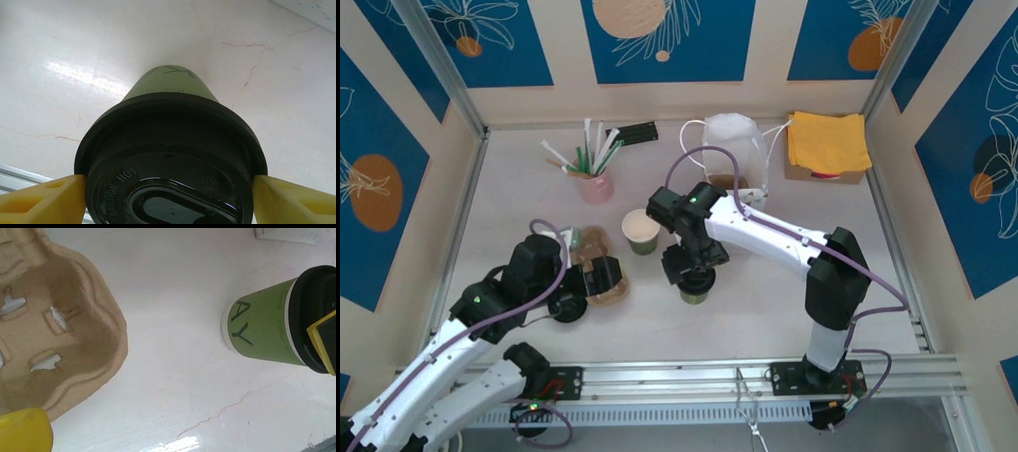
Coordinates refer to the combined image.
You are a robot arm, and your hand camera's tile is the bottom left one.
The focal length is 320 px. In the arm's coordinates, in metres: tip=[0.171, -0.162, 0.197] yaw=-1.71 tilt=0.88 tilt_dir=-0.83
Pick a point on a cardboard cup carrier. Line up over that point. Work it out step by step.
Cardboard cup carrier: at (18, 289)
Where the gripper would land: (78, 393)
Gap right in the image ≈ -0.037 m
Gap up in the image ≈ 0.069 m
Image right, in the arm's axes = (cos(yaw), sin(yaw)) = (cos(-1.71), sin(-1.71)) = (-0.139, -0.990)
Image up, in the arm's axes = (-sin(yaw), cos(yaw)) = (0.990, -0.139)
Move = gap right · image right + gap up · image up = -0.037 · (-0.139, -0.990) + 0.069 · (0.990, -0.139) = (0.073, 0.027) m
Goal = tip + move = (0.171, -0.162) + (0.073, 0.027) = (0.244, -0.135) m
Distance to move = √(0.073² + 0.027²) = 0.078 m
Lined up to begin with (within 0.02 m)? 0.078 ≥ 0.02, so no
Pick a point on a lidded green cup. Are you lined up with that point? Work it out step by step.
Lidded green cup: at (266, 325)
Where the gripper would land: (78, 393)
Gap right in the image ≈ 0.140 m
Gap up in the image ≈ 0.049 m
Image right, in the arm's axes = (cos(yaw), sin(yaw)) = (cos(-1.71), sin(-1.71)) = (-0.139, -0.990)
Image up, in the arm's axes = (-sin(yaw), cos(yaw)) = (0.990, -0.139)
Move = gap right · image right + gap up · image up = 0.140 · (-0.139, -0.990) + 0.049 · (0.990, -0.139) = (0.029, -0.145) m
Goal = tip + move = (0.171, -0.162) + (0.029, -0.145) = (0.200, -0.307) m
Distance to move = √(0.029² + (-0.145)²) = 0.148 m
Lined up (within 0.02 m)? 0.148 ≥ 0.02, so no
